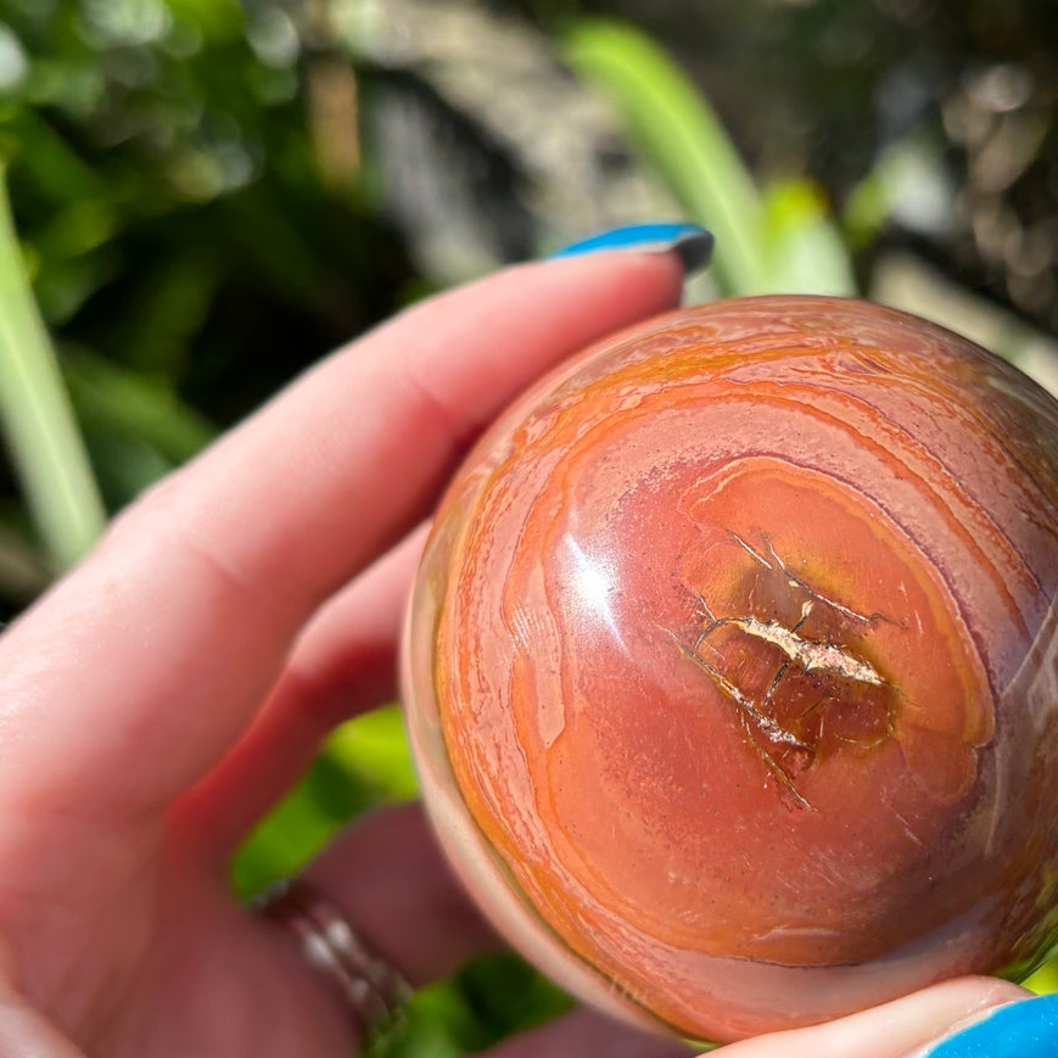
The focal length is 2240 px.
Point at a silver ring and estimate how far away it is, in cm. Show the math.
Location: (339, 955)
Edges: (273, 884), (399, 1018)
Apparent size = √((399 - 273)² + (1018 - 884)²) = 184 px
Actual size ≈ 1.8 cm
Depth = focal length · actual size / apparent size = 2240 · 1.8 / 184 = 21.9 cm
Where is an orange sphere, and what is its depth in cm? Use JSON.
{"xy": [784, 664], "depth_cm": 15.4}
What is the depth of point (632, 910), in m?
0.16
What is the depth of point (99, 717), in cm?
19.2
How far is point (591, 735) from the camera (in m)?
0.16
